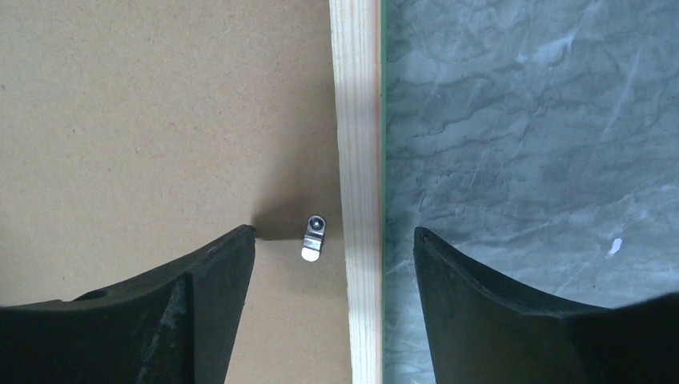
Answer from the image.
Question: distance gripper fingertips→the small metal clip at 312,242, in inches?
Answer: 0.5

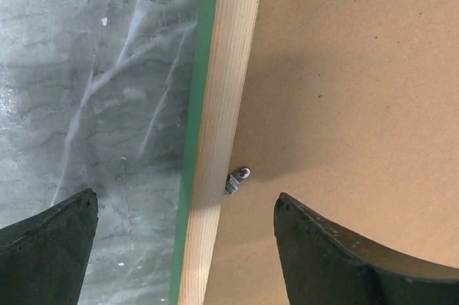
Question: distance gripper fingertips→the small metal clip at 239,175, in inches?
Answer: 1.4

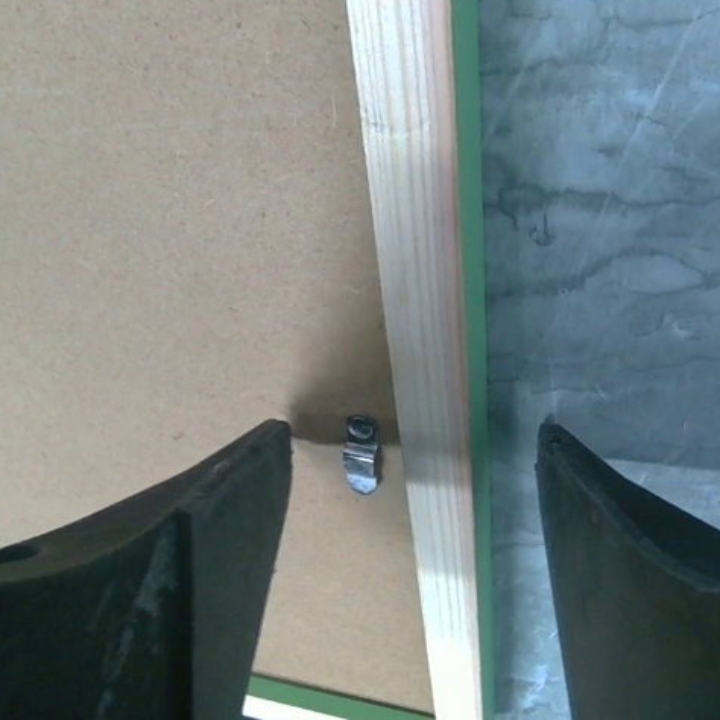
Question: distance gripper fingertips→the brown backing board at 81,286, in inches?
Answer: 3.3

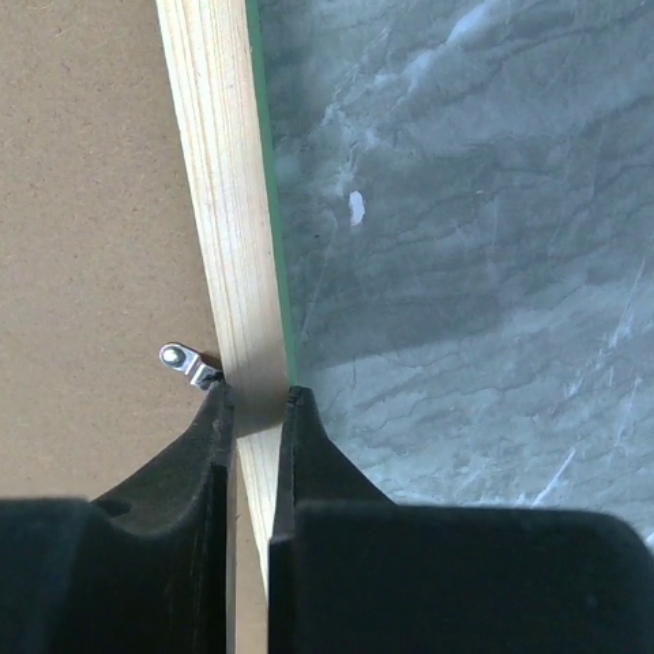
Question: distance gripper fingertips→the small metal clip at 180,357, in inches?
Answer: 1.1

